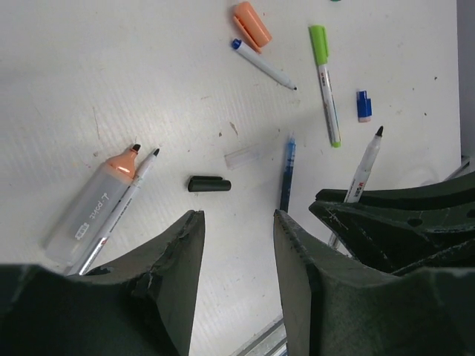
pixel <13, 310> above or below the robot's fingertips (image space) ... below
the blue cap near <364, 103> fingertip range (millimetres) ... 300
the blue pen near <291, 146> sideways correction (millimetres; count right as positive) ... 57
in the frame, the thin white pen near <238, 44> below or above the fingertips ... above
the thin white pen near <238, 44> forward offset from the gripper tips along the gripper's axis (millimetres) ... 185
